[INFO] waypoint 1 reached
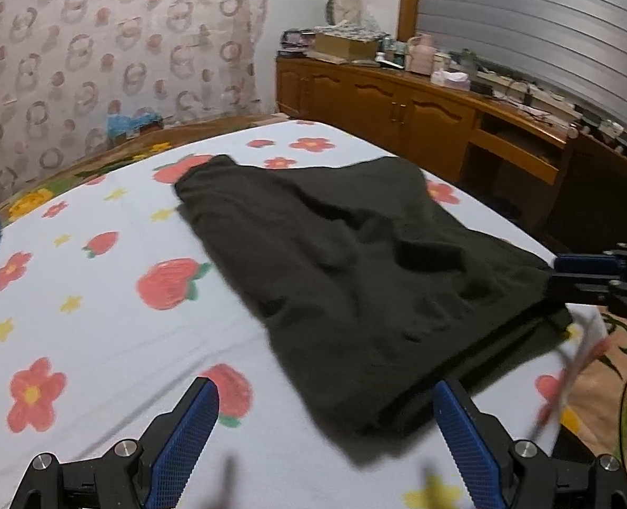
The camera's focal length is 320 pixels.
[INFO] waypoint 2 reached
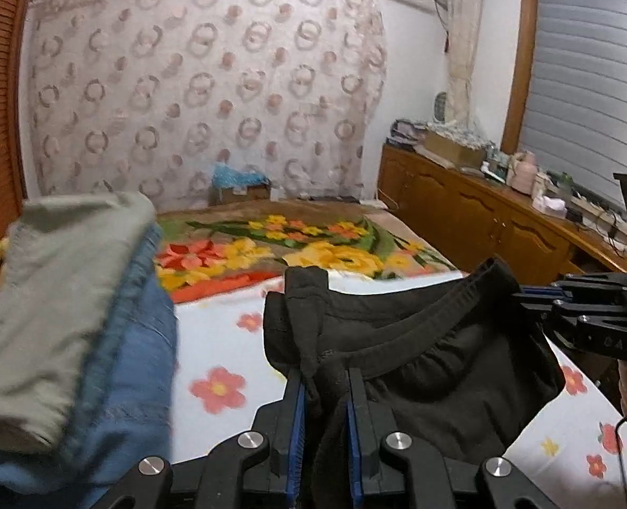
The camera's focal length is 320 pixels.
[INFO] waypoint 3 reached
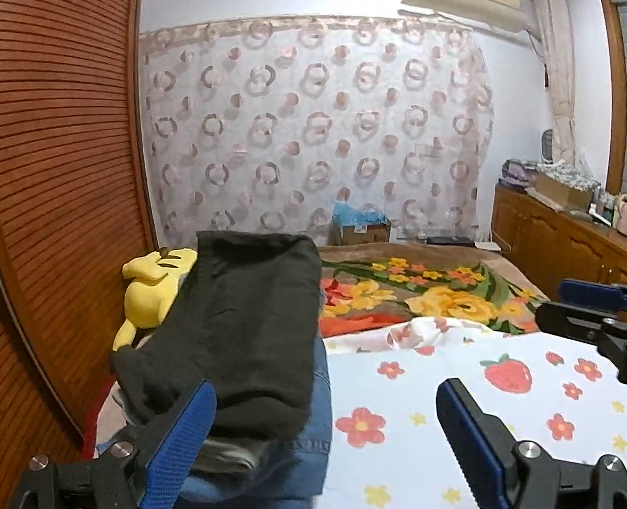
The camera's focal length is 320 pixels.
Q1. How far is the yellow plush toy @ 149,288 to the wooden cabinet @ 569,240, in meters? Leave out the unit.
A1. 1.835

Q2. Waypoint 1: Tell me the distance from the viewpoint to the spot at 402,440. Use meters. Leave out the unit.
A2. 0.128

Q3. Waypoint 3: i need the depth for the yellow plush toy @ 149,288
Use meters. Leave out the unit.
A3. 0.800

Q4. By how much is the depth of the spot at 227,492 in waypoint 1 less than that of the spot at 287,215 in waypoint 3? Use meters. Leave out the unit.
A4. 1.922

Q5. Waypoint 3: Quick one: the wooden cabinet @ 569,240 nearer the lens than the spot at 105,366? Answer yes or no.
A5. no

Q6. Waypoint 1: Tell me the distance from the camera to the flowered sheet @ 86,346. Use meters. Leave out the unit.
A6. 0.159

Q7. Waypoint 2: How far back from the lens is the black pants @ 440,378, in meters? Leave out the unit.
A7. 0.142

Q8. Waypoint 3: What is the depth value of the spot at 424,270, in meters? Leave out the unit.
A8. 1.239

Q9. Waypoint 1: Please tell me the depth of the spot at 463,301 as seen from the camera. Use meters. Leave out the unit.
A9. 0.163

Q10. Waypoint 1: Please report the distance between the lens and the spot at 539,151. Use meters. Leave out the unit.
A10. 0.971

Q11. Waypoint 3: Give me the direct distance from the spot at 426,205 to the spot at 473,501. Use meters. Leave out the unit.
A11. 1.970

